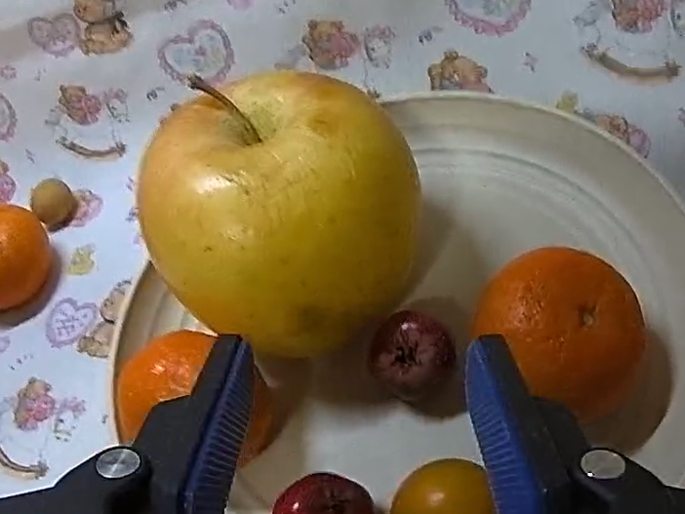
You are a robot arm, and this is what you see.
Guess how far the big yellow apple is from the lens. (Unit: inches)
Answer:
6.1 inches
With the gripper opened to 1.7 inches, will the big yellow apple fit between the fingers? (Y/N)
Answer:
N
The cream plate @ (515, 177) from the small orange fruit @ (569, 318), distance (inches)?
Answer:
3.5 inches
